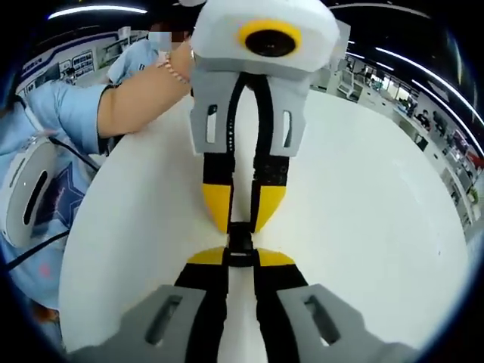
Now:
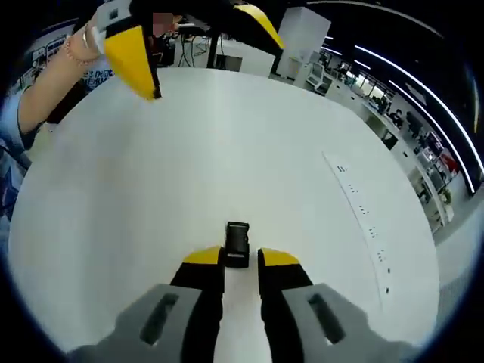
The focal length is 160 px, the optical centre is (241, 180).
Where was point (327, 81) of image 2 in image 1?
[358, 88]
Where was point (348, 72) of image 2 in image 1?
[373, 76]
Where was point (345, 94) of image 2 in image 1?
[376, 100]
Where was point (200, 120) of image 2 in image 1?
[311, 130]
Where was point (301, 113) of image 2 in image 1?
[364, 126]
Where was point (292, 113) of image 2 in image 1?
[359, 126]
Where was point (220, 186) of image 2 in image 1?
[351, 178]
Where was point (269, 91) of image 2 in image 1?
[335, 107]
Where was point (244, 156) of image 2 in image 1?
[353, 159]
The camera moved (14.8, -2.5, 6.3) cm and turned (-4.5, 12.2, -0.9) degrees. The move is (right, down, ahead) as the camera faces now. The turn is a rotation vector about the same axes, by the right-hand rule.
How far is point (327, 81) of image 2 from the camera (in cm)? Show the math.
Same point in image 1: (358, 88)
Lens distortion: too large to triangulate
Depth: about 219.9 cm
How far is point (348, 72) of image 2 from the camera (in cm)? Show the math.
Same point in image 1: (373, 76)
Lens distortion: too large to triangulate
Depth: about 284.2 cm
